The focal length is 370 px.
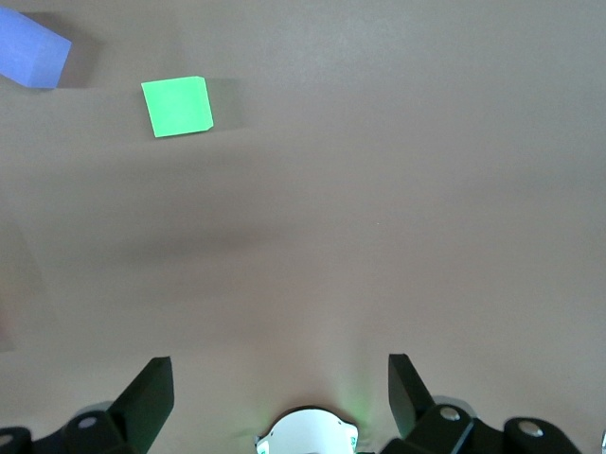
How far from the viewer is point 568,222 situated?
1.923 ft

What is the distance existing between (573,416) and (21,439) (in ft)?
3.14

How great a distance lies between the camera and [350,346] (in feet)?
2.05

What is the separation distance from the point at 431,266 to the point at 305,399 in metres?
0.33

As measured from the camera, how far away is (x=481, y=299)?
62.0 centimetres

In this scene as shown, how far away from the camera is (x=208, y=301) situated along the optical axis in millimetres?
567

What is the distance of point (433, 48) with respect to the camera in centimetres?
47.4

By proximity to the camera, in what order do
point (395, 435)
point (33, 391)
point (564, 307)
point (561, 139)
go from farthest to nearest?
1. point (395, 435)
2. point (564, 307)
3. point (33, 391)
4. point (561, 139)

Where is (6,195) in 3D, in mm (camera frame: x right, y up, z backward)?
(-397, 44, -482)

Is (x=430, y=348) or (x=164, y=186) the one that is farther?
(x=430, y=348)

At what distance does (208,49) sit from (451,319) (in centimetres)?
55.8

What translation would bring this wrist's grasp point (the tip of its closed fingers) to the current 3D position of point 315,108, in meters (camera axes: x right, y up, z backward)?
(0.025, 0.220, -0.321)

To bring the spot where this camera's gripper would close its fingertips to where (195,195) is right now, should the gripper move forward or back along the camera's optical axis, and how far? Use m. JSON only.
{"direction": "forward", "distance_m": 0.344}

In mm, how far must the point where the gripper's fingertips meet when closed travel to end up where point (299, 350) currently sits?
476

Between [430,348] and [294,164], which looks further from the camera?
[430,348]

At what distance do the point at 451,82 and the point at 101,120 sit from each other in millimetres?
461

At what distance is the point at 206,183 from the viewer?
504 mm

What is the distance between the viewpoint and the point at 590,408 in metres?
0.74

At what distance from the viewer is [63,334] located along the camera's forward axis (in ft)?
1.84

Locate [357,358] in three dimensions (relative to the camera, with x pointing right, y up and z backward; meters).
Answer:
(0.091, -0.227, -0.636)

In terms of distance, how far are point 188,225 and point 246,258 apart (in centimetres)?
9.6

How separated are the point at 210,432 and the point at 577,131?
30.67 inches

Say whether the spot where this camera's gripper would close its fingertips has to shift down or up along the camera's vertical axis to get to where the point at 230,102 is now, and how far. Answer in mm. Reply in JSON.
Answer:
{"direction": "up", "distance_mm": 223}

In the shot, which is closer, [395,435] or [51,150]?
[51,150]

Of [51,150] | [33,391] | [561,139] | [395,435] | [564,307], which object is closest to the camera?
[51,150]

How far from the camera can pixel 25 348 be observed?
0.56 metres

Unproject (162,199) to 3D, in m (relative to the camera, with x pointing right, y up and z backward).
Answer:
(-0.197, 0.041, -0.504)
